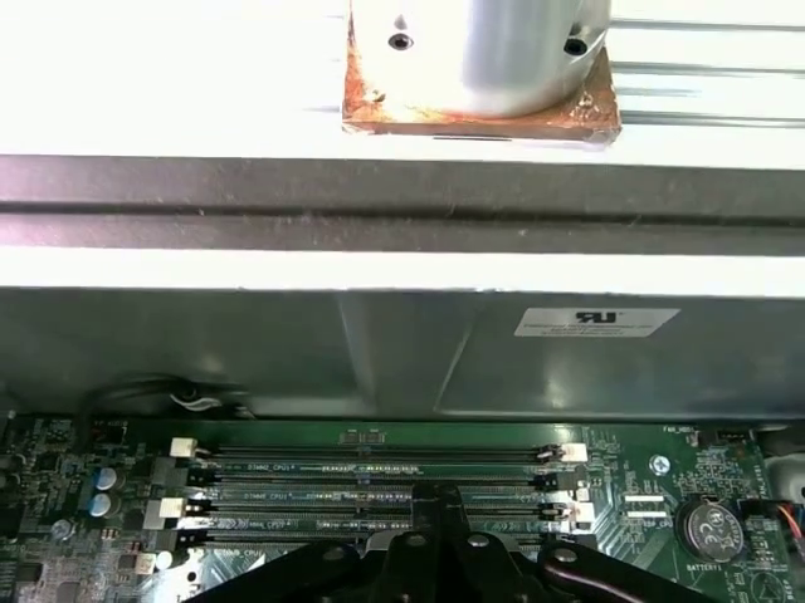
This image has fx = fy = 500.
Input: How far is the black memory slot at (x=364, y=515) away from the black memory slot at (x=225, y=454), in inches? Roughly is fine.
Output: 2 inches
